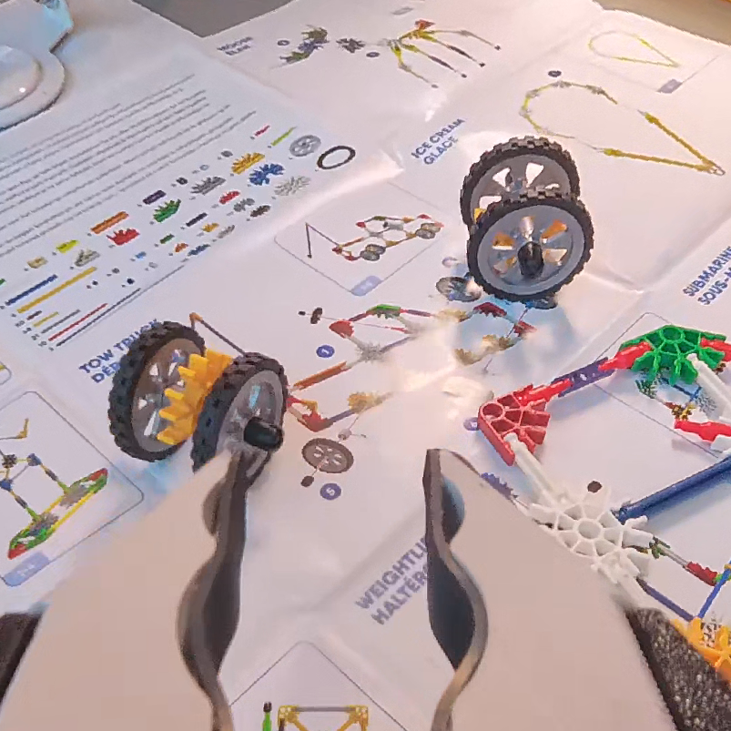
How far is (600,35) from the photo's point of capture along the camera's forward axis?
1.470 feet

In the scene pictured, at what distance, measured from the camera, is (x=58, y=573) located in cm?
21.6

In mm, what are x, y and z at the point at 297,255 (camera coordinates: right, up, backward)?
(-29, 39, -325)

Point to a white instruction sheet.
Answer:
[412, 612]

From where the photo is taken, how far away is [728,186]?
1.155 ft

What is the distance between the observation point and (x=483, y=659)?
0.270ft

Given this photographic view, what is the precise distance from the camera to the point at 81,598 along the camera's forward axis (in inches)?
3.57

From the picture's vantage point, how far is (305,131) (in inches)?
15.28

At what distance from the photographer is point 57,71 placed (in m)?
0.423

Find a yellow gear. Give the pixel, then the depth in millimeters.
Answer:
(196, 392), 223 millimeters

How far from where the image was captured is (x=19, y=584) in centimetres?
21.3
